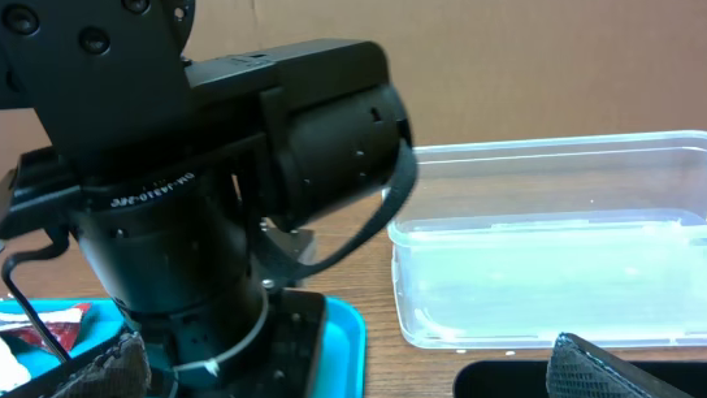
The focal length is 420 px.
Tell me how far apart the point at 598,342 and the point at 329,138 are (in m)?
0.29

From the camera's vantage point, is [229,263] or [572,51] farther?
[572,51]

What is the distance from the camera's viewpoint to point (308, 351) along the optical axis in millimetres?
198

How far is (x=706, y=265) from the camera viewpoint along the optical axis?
0.39 metres

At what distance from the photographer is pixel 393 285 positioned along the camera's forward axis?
1.353 feet

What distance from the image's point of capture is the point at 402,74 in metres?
0.57

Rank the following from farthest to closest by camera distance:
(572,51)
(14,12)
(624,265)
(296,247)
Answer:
(572,51)
(624,265)
(296,247)
(14,12)

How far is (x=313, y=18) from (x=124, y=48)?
0.48m

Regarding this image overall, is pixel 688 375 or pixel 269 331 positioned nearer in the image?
pixel 269 331

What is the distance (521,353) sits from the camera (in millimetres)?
324

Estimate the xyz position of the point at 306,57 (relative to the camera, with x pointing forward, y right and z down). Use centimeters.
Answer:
(15.1, -1.7, -5.1)

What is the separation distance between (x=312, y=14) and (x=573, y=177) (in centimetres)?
36.7

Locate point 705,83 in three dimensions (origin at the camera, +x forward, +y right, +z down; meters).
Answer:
(0.550, 0.455, -0.149)

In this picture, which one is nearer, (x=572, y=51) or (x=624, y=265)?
(x=624, y=265)

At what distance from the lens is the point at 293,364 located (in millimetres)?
192

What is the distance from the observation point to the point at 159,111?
11.3 cm

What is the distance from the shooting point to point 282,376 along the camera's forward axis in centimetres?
18.8

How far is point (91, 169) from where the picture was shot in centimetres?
12.4

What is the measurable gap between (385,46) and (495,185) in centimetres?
23.7

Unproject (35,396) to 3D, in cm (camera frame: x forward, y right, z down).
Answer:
(6.3, -4.9, 3.0)

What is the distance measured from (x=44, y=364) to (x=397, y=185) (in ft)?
1.18

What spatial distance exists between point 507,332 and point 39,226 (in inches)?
12.69

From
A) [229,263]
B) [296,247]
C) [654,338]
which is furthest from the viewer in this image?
[654,338]
